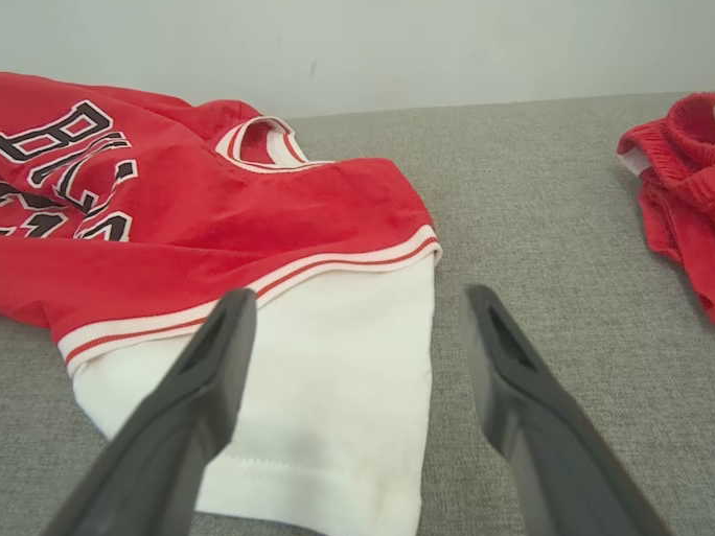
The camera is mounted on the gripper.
The image puts the spot at column 443, row 346 at a depth of 19.9 cm.
The camera's distance to the spot at column 682, row 59 comes out to 52.5 cm.
Seen from the camera, of the spot at column 72, row 202 and the spot at column 600, row 111 the further one is the spot at column 600, row 111.
Relative to the camera, the spot at column 139, row 280 sits at a depth of 22.1 cm.
The camera sees the spot at column 316, row 260 at a depth of 22.1 cm.
The distance from the camera to the spot at column 148, row 329 is 20.4 cm.
